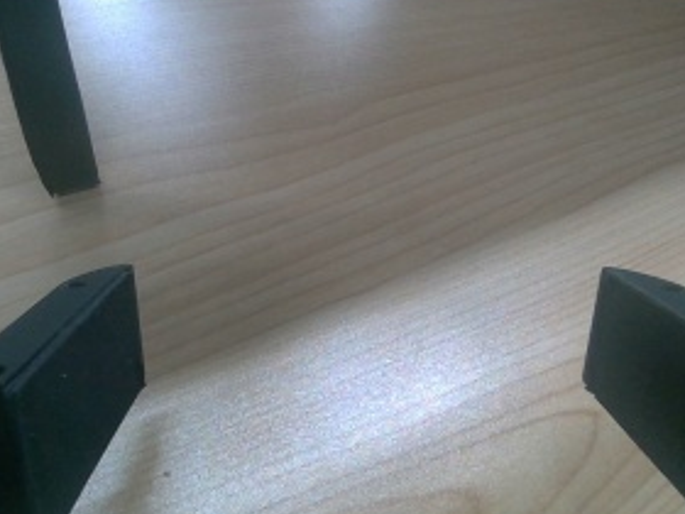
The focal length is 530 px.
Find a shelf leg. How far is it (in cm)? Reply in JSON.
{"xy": [35, 79], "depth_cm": 11.9}
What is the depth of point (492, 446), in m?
0.119
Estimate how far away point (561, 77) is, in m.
0.231
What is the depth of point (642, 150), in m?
0.202
